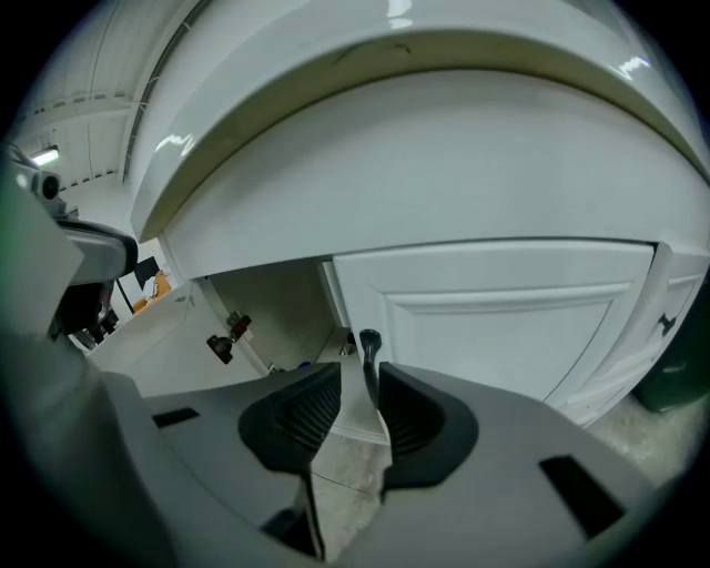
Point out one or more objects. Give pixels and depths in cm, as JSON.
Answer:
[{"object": "hinge", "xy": [239, 330], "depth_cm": 30.6}]

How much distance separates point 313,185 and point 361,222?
3.5cm

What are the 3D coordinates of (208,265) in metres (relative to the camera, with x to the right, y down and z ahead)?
(-0.177, -0.021, 0.160)

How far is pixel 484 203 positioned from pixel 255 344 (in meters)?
0.46

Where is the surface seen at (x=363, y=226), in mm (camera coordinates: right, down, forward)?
(3, -31, 90)

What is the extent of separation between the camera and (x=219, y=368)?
0.25 metres

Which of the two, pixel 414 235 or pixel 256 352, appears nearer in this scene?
pixel 414 235

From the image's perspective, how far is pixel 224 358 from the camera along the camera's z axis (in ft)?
0.86

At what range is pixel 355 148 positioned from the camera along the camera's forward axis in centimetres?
6.9

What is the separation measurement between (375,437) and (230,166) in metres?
0.60

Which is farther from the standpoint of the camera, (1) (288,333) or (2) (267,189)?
(1) (288,333)

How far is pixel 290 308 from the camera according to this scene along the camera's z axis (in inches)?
19.61

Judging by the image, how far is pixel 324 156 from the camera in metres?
0.07

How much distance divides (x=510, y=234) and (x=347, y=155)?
0.09m

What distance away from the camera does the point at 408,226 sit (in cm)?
8.3

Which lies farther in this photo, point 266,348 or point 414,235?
point 266,348

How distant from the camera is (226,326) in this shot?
284 mm

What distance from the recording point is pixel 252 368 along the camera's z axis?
325mm
